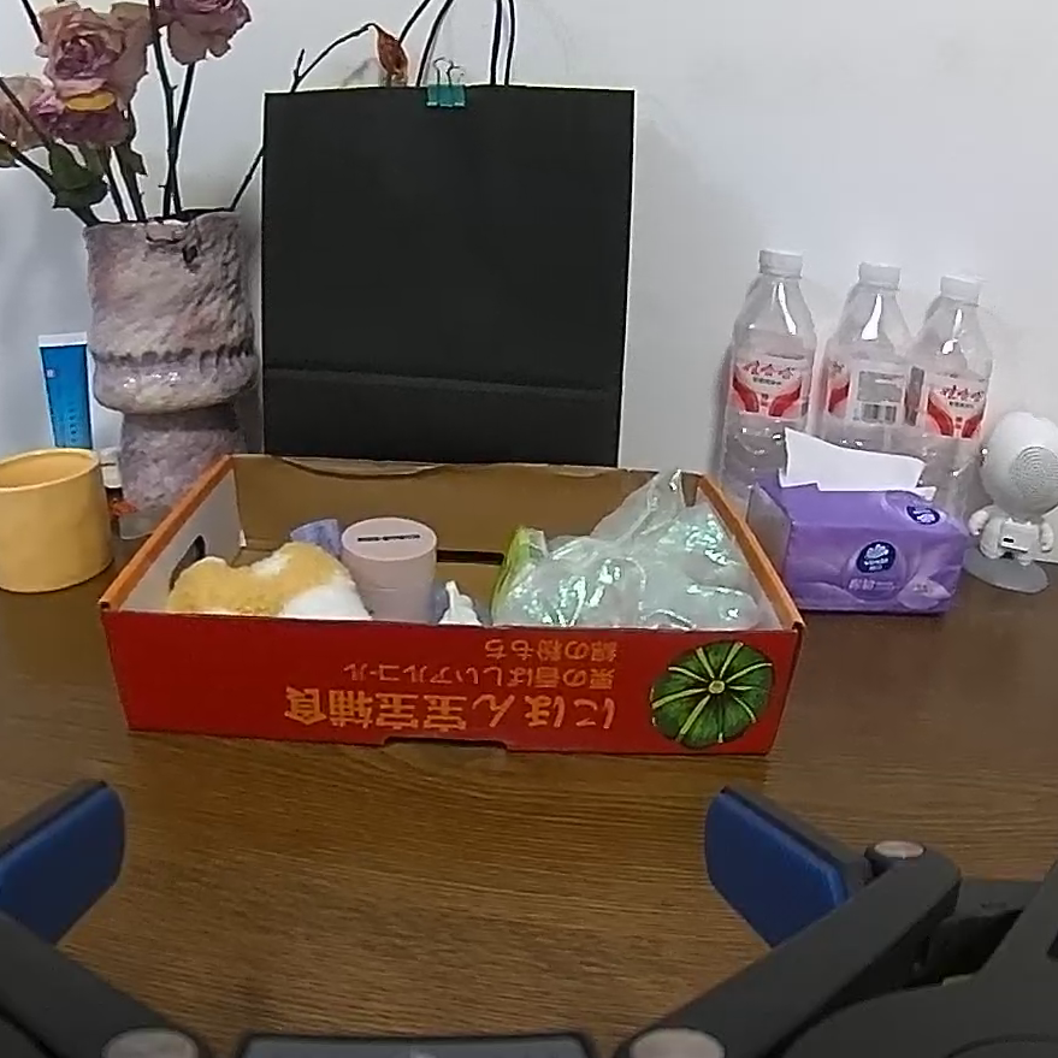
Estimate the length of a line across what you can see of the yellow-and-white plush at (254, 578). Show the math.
Real span ≈ 9.8 cm
Edges: (179, 575), (352, 582)
Span in pixels = √((352 − 179)² + (582 − 575)²) = 173 px
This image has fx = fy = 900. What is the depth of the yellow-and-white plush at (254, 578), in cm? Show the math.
Distance = focal length × real span ÷ span in pixels = 900 × 9.8 ÷ 173 = 51.0 cm
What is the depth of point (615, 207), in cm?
52.4
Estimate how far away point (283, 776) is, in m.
0.41
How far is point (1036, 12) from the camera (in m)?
0.47
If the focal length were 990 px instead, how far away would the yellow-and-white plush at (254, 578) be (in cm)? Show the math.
Distance = focal length × real span ÷ span in pixels = 990 × 9.8 ÷ 173 = 56.1 cm
